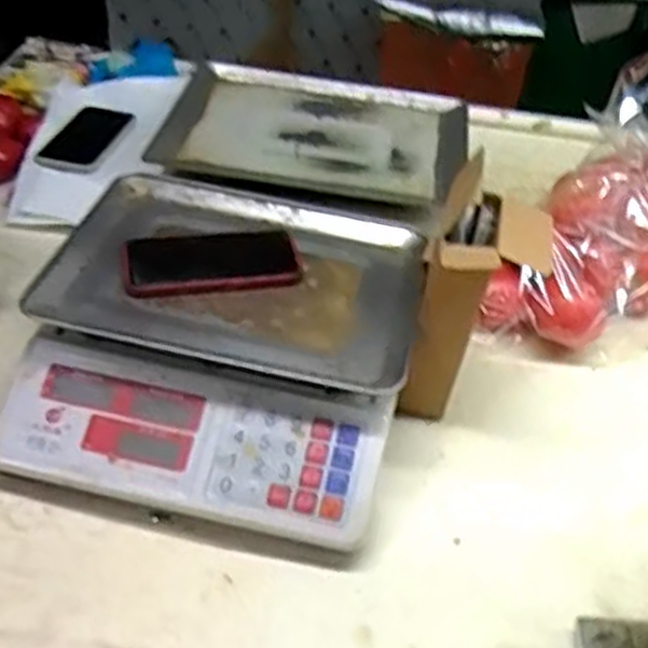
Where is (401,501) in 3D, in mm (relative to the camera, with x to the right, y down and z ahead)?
(68, 154, 727)

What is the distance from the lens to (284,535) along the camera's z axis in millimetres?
675

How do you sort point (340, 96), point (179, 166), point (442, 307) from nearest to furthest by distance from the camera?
point (442, 307)
point (179, 166)
point (340, 96)

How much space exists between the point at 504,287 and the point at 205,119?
397mm

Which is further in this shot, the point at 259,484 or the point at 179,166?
the point at 179,166

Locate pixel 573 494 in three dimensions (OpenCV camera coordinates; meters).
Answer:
(0.230, 0.156, 0.763)

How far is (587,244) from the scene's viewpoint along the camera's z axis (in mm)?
864

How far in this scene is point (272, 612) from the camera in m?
0.649

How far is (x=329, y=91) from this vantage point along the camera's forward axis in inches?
41.10

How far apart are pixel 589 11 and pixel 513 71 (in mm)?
413

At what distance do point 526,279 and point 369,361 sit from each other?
24.6 cm

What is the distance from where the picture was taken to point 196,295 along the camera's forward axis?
0.754m

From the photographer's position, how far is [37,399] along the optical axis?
0.707 metres

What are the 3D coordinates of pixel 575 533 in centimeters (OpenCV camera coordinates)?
(22.0, 18.2, 72.6)

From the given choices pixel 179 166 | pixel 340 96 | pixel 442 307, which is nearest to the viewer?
pixel 442 307

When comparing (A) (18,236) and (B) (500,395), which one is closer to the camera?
(B) (500,395)

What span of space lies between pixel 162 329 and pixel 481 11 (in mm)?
1812

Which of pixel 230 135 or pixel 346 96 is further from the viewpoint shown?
pixel 346 96

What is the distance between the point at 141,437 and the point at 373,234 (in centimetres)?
30.3

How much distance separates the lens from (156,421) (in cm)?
69.5

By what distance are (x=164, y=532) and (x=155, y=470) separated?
0.050 m

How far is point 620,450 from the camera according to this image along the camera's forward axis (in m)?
0.805

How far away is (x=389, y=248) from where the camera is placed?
32.16 inches
